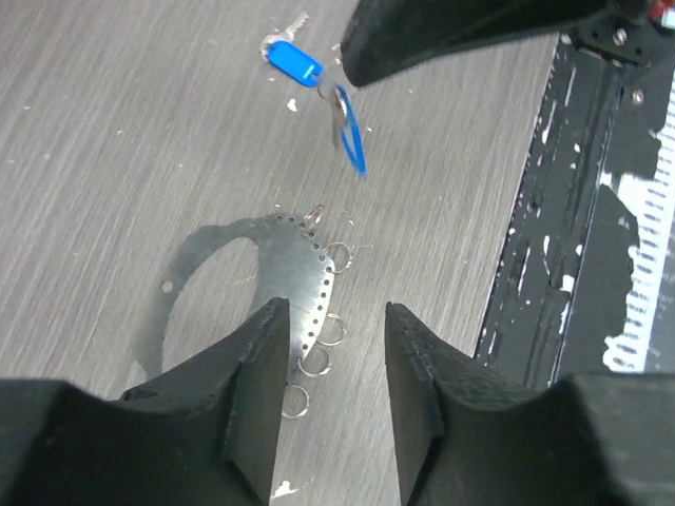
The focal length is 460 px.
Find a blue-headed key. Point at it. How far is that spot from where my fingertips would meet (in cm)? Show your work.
Where the fingertips would meet: pixel (334, 310), depth ≈ 14.9 cm
Blue-headed key: pixel (288, 58), depth ≈ 35.9 cm
Ahead = object depth − fingertip depth = 35.9 − 14.9 = 21.0 cm
Right of the fingertips ≈ -4.0 cm
Down from the fingertips ≈ -17.4 cm
Straight-line distance = √(ahead² + right² + down²) = √(21.0² + (-4.0)² + (-17.4)²) = 27.6 cm
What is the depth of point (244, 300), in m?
0.325
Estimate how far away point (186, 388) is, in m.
0.077
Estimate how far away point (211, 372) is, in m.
0.087
